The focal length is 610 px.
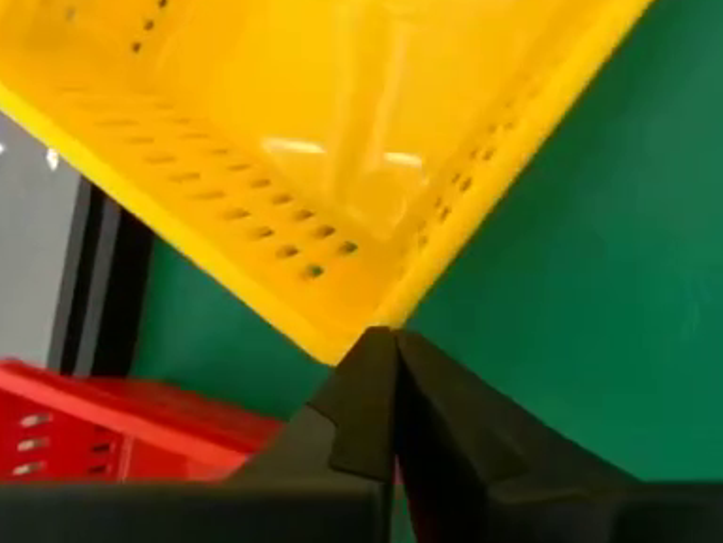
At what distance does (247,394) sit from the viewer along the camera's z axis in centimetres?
19.3

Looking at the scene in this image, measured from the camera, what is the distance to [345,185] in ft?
0.583

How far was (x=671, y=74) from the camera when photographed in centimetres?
15.2

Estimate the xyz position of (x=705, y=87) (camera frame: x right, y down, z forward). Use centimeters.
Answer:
(8.4, -4.5, 15.0)

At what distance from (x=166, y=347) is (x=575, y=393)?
0.421ft

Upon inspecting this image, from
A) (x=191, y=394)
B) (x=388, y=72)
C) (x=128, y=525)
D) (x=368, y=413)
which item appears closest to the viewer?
(x=128, y=525)

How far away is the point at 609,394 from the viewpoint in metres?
0.157

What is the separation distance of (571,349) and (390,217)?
59 millimetres

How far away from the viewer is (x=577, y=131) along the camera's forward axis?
0.159m

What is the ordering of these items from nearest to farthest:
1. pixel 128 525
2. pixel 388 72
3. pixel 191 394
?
pixel 128 525
pixel 388 72
pixel 191 394

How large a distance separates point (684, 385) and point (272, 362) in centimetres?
11.3

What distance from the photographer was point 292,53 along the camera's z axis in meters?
0.179

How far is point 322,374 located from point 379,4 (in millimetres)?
108

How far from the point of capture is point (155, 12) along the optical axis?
185mm

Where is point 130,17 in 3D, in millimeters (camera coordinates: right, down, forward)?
(-70, -77, 179)

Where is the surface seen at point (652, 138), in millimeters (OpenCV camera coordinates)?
(72, -33, 154)

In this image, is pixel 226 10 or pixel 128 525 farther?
pixel 226 10

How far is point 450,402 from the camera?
0.077m

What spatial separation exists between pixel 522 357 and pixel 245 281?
78 millimetres

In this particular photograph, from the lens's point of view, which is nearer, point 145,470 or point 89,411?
point 89,411

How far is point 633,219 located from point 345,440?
0.116 m

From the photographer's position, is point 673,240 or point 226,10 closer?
point 673,240

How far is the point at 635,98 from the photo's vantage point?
15.5 cm
